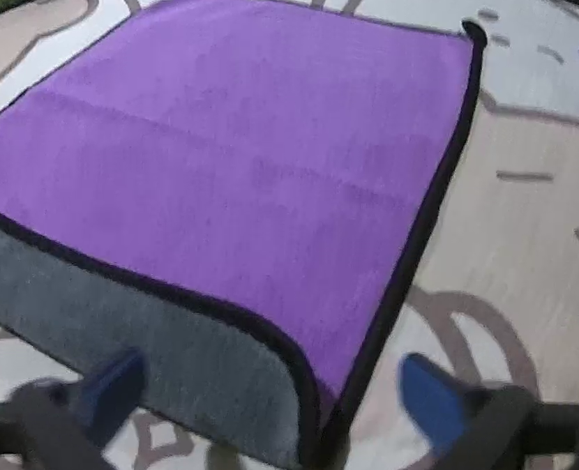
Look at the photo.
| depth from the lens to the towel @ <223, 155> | 280 mm |
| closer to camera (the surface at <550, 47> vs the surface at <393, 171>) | the surface at <393, 171> |
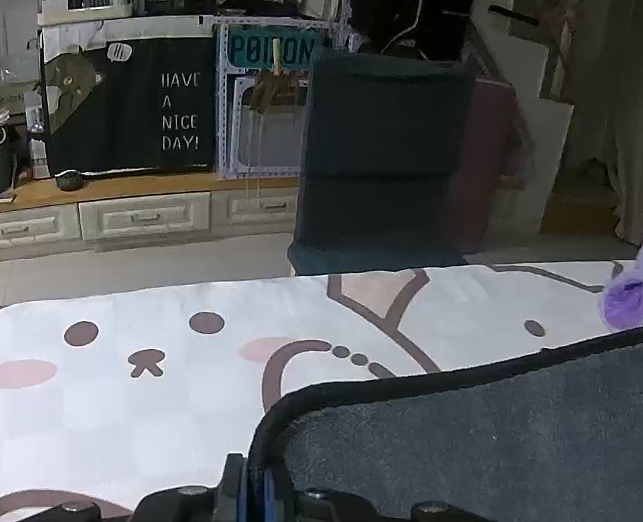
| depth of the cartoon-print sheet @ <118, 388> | 287 mm |
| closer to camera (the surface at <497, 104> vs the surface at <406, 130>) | the surface at <406, 130> |
